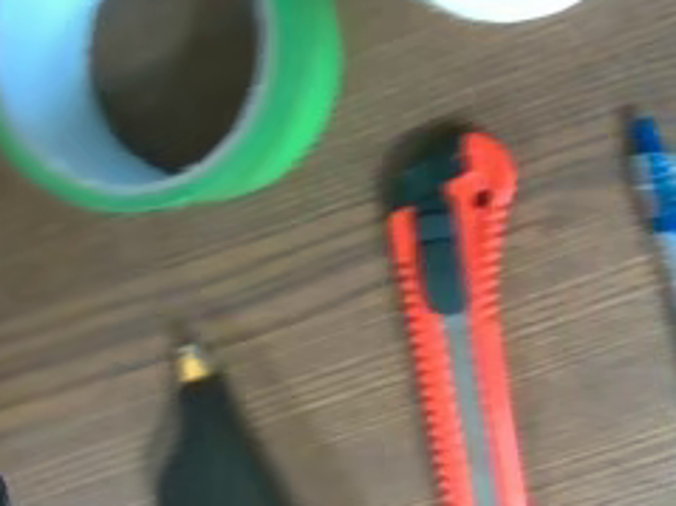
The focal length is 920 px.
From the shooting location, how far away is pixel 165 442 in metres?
0.31

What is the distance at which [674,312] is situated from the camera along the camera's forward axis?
10.28 inches

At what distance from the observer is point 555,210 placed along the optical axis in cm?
26.7

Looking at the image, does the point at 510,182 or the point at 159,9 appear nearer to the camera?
the point at 510,182

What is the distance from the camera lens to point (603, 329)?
26.7cm

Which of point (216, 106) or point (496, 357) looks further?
point (216, 106)

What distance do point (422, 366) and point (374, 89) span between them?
8.5 cm

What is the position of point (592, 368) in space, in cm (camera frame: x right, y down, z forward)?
(7.6, 3.5, 26.9)

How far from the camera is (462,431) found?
275mm

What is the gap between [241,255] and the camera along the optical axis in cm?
29.4

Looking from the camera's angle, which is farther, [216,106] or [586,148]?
[216,106]

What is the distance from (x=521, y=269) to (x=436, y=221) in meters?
0.03

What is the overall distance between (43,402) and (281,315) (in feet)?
0.28

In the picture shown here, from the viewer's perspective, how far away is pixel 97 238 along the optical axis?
0.31 meters

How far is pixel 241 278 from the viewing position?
0.968 feet

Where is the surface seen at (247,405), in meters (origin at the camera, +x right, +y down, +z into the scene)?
(-0.027, 0.048, 0.299)

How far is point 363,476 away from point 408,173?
96 millimetres

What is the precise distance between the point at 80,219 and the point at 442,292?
12.1 centimetres

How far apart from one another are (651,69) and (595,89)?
0.02m

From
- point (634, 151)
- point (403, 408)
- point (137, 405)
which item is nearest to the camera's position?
point (634, 151)

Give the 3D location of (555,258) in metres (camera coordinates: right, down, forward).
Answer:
(0.065, 0.002, 0.269)

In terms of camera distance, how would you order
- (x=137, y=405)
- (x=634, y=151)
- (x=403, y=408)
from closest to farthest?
(x=634, y=151)
(x=403, y=408)
(x=137, y=405)

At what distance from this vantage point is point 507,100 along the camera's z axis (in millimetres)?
267
